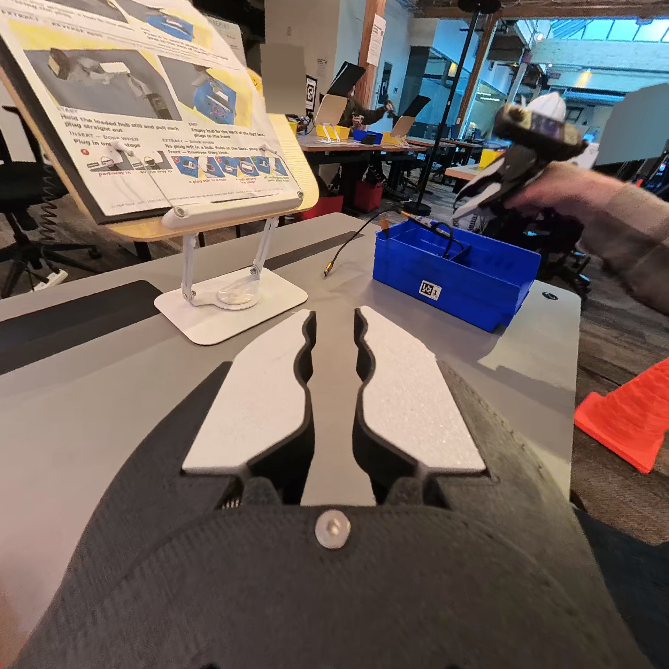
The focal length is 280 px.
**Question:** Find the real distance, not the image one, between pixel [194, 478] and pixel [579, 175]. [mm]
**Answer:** About 576mm, straight-line.

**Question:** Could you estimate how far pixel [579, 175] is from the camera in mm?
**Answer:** Roughly 404mm.

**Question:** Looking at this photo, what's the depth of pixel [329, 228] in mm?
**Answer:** I'd estimate 857mm.

